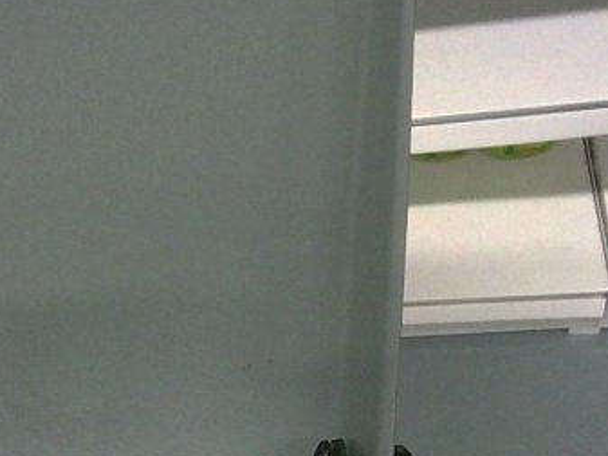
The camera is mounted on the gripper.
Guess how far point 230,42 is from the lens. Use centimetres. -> The estimated depth of point 230,42 from the camera is 14.4 cm.
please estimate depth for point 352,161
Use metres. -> From where the picture was taken, point 352,161 is about 0.130 m away.
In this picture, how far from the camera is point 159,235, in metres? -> From the lens, point 159,235 is about 0.125 m away.
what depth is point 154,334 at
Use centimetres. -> From where the picture was taken, point 154,334 is about 11.5 cm away.
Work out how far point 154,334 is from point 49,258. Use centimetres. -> The distance separating point 154,334 and point 49,258 is roughly 2.5 cm.
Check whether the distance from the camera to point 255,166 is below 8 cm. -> no
